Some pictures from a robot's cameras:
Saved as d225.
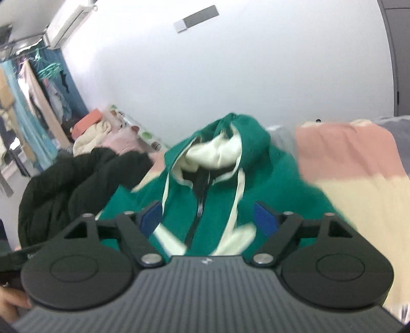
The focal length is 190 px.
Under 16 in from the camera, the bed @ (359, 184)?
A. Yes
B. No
A.
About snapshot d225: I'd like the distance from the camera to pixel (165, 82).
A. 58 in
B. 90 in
A.
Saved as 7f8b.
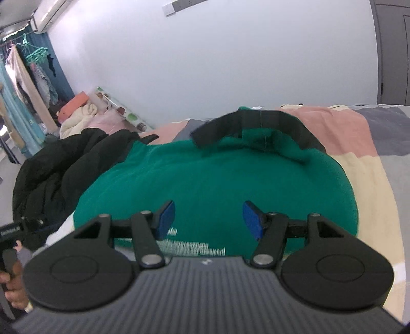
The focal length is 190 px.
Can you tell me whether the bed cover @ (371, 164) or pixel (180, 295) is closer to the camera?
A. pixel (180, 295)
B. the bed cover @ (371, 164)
A.
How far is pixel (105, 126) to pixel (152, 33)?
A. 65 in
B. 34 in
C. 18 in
B.
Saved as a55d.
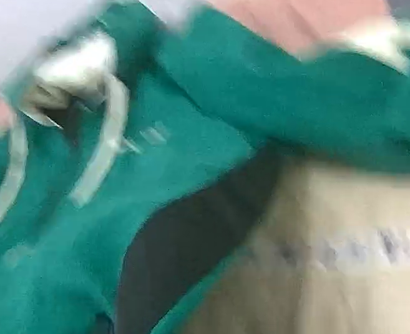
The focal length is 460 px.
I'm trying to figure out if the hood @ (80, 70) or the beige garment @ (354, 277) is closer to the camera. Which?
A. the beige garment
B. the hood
A.
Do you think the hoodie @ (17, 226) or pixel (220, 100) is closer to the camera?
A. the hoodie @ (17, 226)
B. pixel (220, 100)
B.
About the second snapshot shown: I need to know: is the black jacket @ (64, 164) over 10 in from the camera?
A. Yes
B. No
A.
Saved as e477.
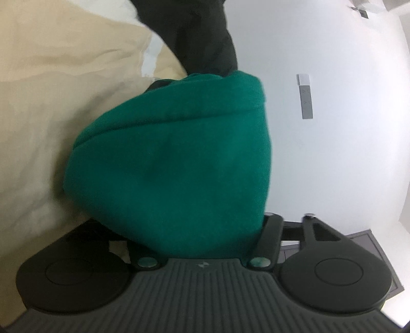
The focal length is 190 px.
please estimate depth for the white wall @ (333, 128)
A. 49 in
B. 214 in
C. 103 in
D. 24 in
A.
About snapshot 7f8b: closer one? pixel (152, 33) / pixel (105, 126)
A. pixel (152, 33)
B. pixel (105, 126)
A.
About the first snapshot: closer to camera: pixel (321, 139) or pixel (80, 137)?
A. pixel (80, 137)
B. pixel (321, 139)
B.
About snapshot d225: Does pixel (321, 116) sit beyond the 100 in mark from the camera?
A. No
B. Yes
A.
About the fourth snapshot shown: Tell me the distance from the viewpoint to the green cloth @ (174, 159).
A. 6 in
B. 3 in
B.
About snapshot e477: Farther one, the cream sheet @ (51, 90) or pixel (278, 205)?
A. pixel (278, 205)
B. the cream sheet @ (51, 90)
A.
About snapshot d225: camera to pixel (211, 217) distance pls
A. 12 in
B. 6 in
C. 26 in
A.
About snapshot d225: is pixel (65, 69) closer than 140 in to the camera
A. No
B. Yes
B.
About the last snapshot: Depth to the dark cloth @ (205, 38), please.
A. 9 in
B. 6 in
A.
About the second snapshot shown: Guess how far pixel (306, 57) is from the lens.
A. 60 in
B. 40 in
B.
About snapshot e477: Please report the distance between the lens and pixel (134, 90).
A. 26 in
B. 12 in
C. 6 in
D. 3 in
C.
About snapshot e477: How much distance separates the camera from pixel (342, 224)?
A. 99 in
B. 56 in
B.
